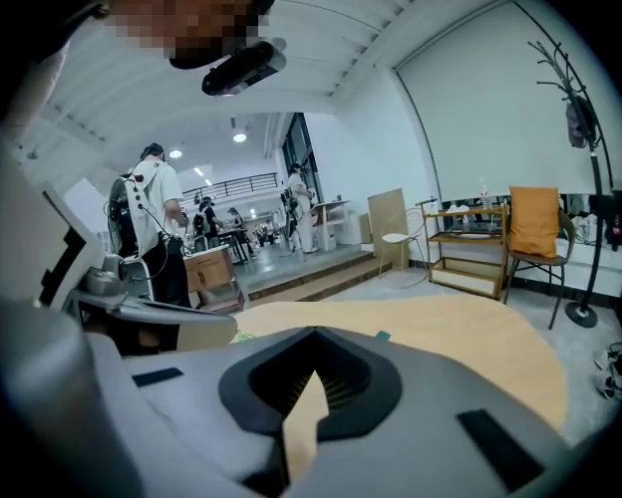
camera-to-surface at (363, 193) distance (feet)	7
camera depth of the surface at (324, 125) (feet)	8
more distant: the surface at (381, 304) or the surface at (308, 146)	surface at (308, 146)
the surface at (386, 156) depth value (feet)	5
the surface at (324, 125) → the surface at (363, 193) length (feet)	6
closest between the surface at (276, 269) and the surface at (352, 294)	surface at (352, 294)
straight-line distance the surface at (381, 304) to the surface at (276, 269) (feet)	6
